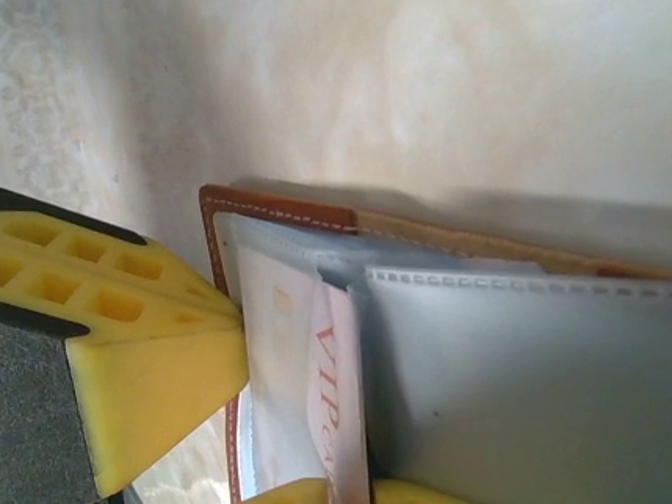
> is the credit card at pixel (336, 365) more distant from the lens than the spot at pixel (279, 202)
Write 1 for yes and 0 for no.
0
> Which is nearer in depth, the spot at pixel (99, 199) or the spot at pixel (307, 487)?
spot at pixel (307, 487)
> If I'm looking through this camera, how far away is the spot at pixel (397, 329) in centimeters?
8.5
